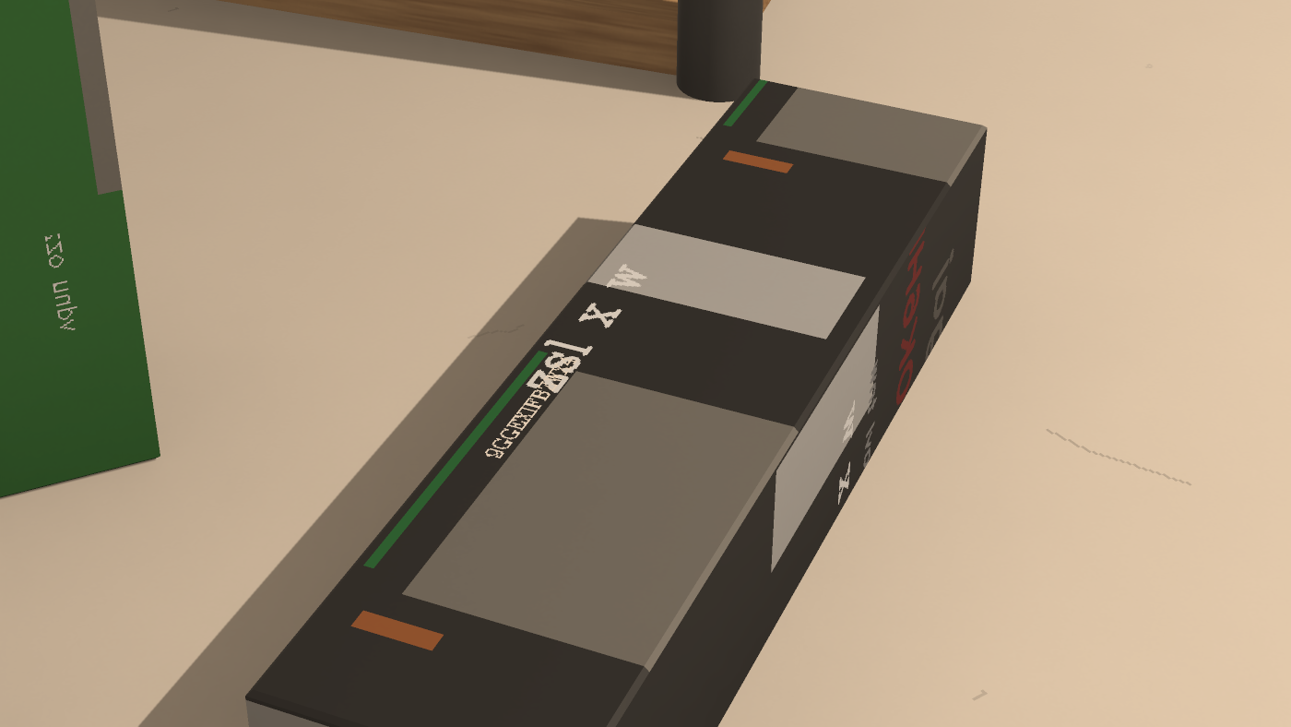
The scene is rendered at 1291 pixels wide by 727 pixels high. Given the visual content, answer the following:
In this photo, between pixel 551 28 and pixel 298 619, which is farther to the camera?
pixel 551 28

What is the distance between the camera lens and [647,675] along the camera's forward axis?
0.312 meters

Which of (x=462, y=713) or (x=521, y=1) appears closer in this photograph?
(x=462, y=713)

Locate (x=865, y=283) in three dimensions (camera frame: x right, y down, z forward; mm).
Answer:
(38, -14, 390)

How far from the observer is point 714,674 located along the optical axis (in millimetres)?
344

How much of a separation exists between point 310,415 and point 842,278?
102 mm

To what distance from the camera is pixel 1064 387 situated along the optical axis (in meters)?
0.429

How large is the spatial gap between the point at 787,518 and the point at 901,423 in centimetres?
6.3

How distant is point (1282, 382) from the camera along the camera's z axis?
43.1 centimetres

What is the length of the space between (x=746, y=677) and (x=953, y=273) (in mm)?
110

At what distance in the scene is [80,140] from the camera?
36.8 centimetres

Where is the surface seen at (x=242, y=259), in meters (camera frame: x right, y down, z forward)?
(-0.082, -0.021, 0.463)

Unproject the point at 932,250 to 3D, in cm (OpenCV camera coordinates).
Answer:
(5.2, -2.1, 41.7)

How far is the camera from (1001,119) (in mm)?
513

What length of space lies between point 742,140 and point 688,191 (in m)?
0.021

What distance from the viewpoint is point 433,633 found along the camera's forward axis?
317 mm

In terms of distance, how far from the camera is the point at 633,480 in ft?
1.133

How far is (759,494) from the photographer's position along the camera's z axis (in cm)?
34.4

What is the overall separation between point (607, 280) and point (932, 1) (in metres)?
0.202

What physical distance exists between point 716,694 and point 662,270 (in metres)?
0.080

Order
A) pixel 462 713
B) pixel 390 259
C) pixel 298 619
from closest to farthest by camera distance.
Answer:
1. pixel 462 713
2. pixel 298 619
3. pixel 390 259

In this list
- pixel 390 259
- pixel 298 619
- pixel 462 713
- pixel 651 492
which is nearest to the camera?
pixel 462 713
